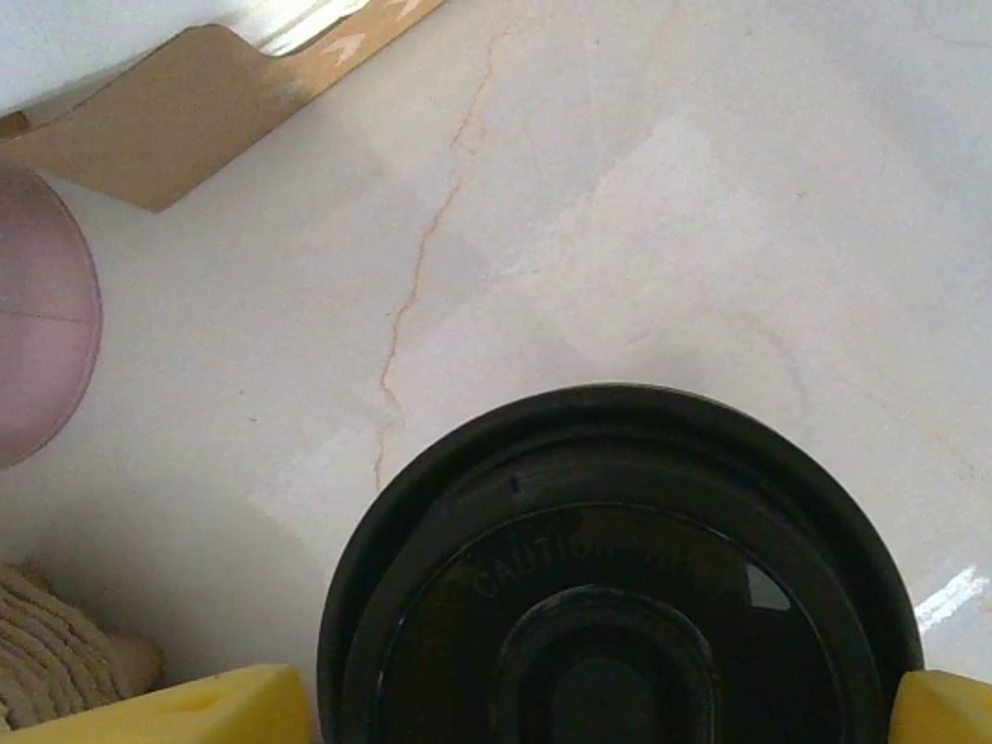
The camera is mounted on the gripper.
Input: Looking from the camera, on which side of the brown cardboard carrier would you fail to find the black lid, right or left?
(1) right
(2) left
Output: (2) left
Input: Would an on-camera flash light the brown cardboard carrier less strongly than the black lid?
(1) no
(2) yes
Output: (2) yes
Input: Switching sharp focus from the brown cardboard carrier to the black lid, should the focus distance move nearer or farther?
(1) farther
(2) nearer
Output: (2) nearer
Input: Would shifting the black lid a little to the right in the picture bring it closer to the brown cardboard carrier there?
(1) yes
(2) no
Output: (2) no
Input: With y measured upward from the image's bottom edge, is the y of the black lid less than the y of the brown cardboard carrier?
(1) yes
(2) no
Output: (1) yes
